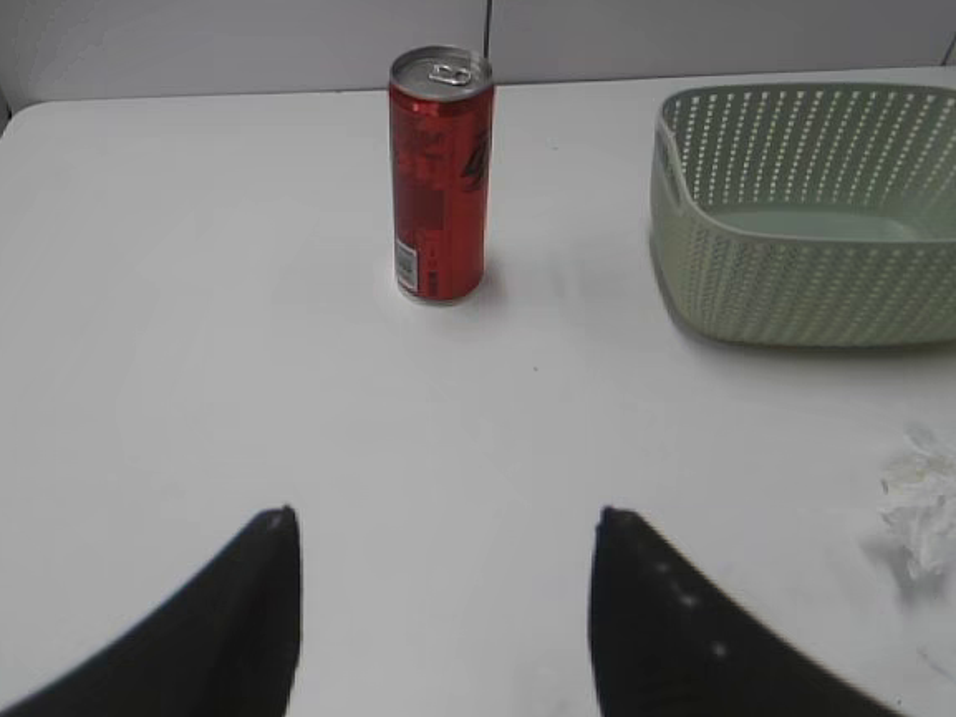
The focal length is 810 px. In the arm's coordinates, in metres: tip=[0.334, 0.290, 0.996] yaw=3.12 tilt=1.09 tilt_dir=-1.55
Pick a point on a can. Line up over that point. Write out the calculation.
Can: at (439, 174)
Where the gripper would land: below the picture
Error right in the picture ≈ -0.008 m
Error up in the picture ≈ 0.296 m
Picture right, in the arm's axes = (cos(yaw), sin(yaw)) = (cos(3.12), sin(3.12)) = (-1.000, 0.022)
Picture up, in the arm's axes = (-sin(yaw), cos(yaw)) = (-0.022, -1.000)
Move = error right × picture right + error up × picture up = -0.008 × (-1.000, 0.022) + 0.296 × (-0.022, -1.000) = (0.001, -0.296) m
New position = tip + move = (0.334, 0.290) + (0.001, -0.296) = (0.335, -0.006) m
Length of the move = √(0.001² + (-0.296)²) = 0.296 m
Lined up before the move (within 0.02 m)? 0.296 ≥ 0.02, so no
